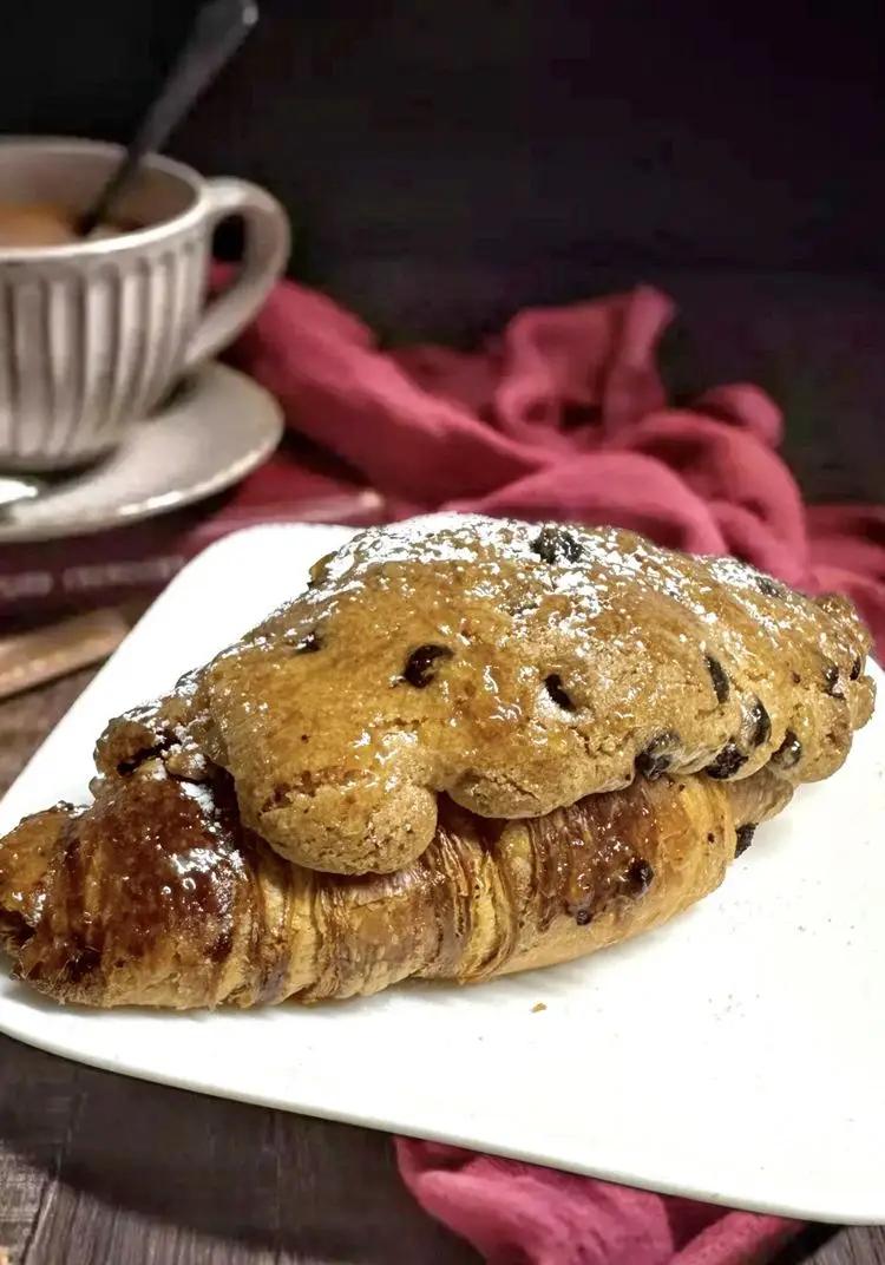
[request] Do you know how wide the cup handle @ (250, 268) is? Reply in plain English.
[reply] The cup handle @ (250, 268) has a width of 2.1 centimetres.
[request] Tell me how far into the scene the cup handle @ (250, 268) sits, measured from the camera. Reply in plain English.
[reply] Looking through the camera, the cup handle @ (250, 268) is about 52.0 centimetres away.
[request] What's the overall length of the golden brown crust @ (505, 687)? Reply in plain English.
[reply] In real life, the golden brown crust @ (505, 687) is about 13.4 centimetres long.
[request] How far from the camera would you say the golden brown crust @ (505, 687) is? Reply in plain English.
[reply] The golden brown crust @ (505, 687) sits 33.7 centimetres from the camera.
[request] How much length does the cup handle @ (250, 268) have? Reply in plain English.
[reply] The length of the cup handle @ (250, 268) is about 5.0 centimetres.
